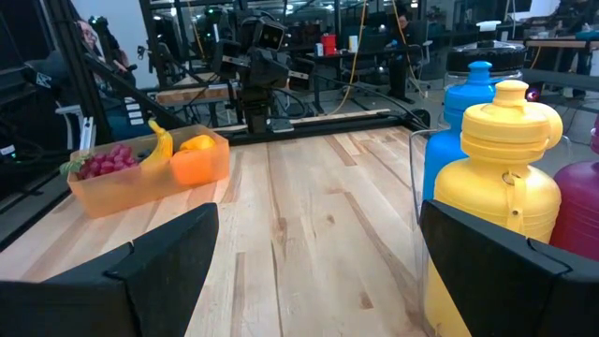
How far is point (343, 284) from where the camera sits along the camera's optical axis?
311 mm

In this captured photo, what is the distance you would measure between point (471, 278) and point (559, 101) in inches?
151.40

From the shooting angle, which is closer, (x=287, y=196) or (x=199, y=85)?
(x=287, y=196)

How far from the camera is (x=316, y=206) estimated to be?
45.3 cm

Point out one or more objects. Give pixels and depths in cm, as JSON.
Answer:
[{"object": "orange tray", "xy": [123, 192], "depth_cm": 48.2}]

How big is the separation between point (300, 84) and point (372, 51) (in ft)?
11.986

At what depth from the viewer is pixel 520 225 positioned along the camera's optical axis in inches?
6.64

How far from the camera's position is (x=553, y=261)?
0.063 m

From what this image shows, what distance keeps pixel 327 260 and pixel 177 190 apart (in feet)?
1.028

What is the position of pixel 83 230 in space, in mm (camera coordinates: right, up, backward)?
(-312, -90, -443)

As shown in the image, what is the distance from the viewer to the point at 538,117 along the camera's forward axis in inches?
6.63

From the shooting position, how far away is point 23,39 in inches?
87.76

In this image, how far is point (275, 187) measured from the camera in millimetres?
523

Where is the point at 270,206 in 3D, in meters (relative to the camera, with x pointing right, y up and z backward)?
(-0.039, -0.056, -0.464)

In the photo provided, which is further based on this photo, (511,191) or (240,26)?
(240,26)

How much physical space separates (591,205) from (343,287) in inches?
8.07

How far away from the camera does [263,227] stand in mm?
415

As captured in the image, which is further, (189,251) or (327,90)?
(327,90)
